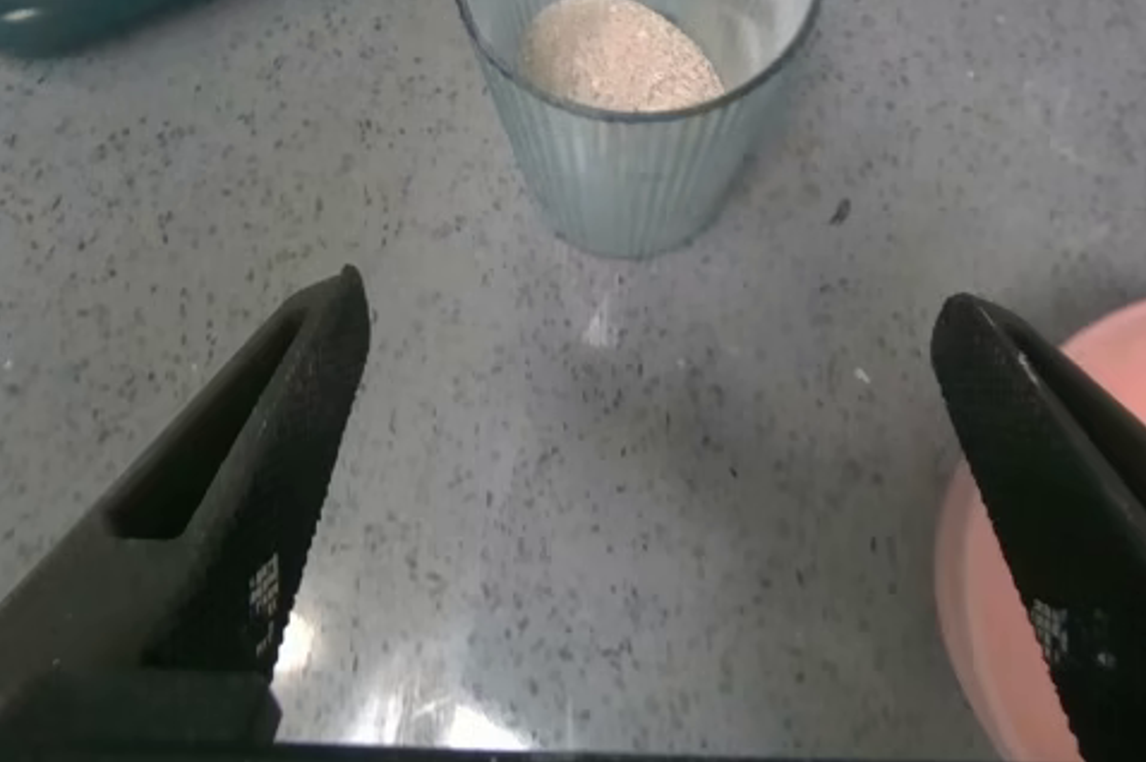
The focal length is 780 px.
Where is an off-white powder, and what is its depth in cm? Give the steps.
Pixel: (607, 56)
Edges: (527, 31), (720, 79)
Apparent size = sqrt((720 - 527)**2 + (79 - 31)**2) = 199 px
True size ~ 6.5 cm
Distance = focal length * true size / apparent size = 780 * 6.5 / 199 = 25.5 cm
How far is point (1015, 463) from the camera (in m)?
0.10
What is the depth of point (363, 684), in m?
0.24
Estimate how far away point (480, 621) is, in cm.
24.4
